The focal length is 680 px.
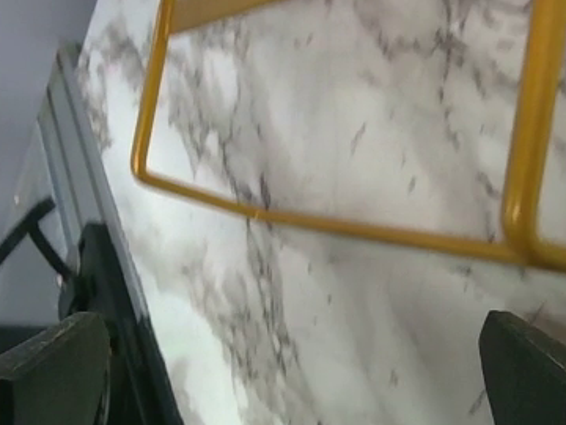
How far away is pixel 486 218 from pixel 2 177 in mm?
501

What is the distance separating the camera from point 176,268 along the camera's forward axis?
0.301 meters

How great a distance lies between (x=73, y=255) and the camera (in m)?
0.409

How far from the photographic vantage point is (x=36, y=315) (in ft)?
1.583

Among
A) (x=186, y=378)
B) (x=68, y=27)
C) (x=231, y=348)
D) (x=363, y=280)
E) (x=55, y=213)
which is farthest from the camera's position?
(x=68, y=27)

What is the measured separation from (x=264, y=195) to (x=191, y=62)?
4.06 inches

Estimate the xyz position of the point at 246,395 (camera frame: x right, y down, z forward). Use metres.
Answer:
(-0.013, 0.064, 0.238)

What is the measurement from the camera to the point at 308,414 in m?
0.206

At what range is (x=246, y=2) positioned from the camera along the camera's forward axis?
7.17 inches

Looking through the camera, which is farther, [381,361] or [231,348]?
[231,348]

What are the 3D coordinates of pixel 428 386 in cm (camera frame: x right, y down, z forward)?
(3.6, 4.3, 16.6)

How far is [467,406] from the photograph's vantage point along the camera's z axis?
0.506ft

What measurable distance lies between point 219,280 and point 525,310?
14.4 cm

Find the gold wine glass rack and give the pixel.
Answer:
(541, 96)

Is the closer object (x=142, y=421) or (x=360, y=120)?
(x=360, y=120)

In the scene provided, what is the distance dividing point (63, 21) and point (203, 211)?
296mm

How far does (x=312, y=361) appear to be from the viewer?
0.684ft

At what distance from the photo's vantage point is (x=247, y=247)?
0.251 m
